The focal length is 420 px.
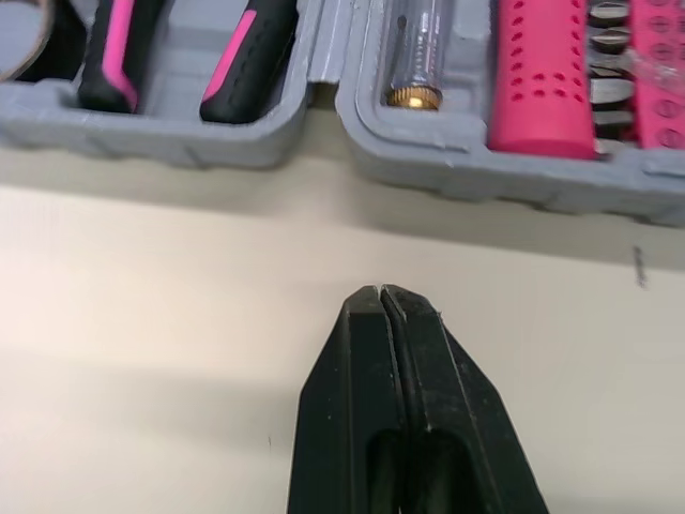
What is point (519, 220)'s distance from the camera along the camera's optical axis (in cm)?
10.9

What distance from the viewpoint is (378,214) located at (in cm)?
11.0

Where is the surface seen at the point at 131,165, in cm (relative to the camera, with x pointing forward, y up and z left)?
(11.6, 2.5, 5.9)

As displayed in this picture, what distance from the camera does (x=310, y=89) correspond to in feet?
0.340

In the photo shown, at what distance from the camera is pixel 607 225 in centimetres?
10.8

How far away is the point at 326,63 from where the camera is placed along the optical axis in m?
0.103

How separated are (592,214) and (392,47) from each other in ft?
0.221

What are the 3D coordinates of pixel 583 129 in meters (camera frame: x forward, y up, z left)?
(0.095, 0.029, -0.055)

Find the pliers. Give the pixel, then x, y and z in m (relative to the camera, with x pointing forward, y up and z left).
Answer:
(119, 55), at (0.105, 0.051, 0.057)

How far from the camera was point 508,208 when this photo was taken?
110mm

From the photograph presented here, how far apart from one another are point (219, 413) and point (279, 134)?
0.066 metres

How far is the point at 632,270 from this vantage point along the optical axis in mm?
105

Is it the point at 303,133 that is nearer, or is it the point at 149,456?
the point at 149,456

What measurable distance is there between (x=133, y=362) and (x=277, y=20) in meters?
0.093

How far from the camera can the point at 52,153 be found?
11.8 cm

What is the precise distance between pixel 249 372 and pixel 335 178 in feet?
0.177
